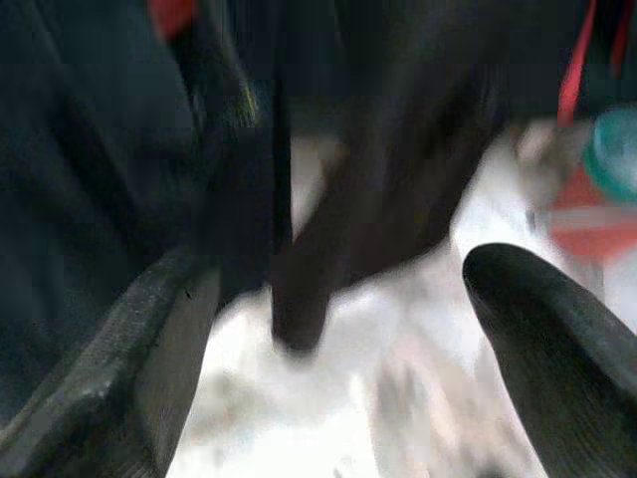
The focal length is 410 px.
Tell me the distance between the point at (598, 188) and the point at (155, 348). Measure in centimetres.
101.2 cm
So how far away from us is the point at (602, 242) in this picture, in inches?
38.8 in
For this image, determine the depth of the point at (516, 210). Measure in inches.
39.6 in
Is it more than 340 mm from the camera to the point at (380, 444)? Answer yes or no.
Yes
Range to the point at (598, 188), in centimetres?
85.8 cm
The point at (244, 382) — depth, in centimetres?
76.0 cm
